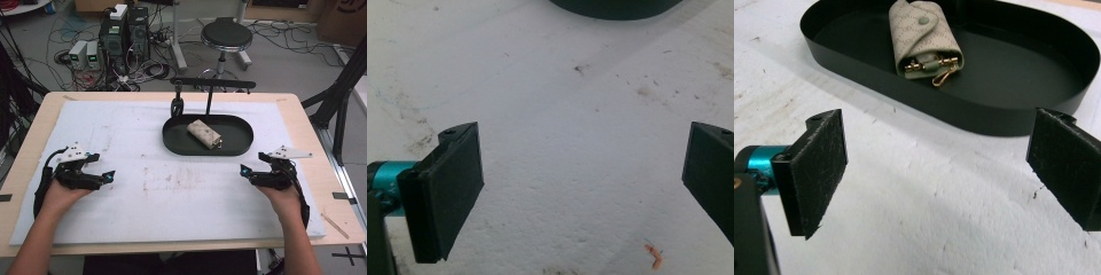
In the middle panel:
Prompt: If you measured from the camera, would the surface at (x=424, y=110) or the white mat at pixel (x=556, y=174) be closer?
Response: white mat at pixel (x=556, y=174)

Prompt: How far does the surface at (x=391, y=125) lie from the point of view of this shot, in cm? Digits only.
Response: 17.5

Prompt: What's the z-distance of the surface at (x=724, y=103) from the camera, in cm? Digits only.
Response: 19.3

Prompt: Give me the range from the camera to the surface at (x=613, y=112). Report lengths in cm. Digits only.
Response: 18.6

